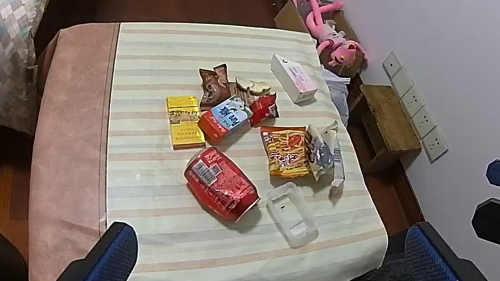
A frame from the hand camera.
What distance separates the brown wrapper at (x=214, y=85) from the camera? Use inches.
The camera sees the brown wrapper at (x=214, y=85) at a depth of 23.1 in.
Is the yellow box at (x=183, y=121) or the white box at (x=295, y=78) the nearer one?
Of the yellow box at (x=183, y=121) and the white box at (x=295, y=78), the camera is closer to the yellow box.
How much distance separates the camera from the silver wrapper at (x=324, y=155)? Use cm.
Measured from the camera, the silver wrapper at (x=324, y=155) is 53.4 cm away.
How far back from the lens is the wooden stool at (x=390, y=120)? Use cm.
Along the camera's viewing axis, the wooden stool at (x=390, y=120) is 108.2 cm out.
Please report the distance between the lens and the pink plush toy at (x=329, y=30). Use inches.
The estimated depth of the pink plush toy at (x=329, y=30) from the camera is 49.6 in.
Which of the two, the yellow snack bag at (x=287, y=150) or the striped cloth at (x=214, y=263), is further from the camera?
As for the yellow snack bag at (x=287, y=150) and the striped cloth at (x=214, y=263), the farther away is the yellow snack bag.
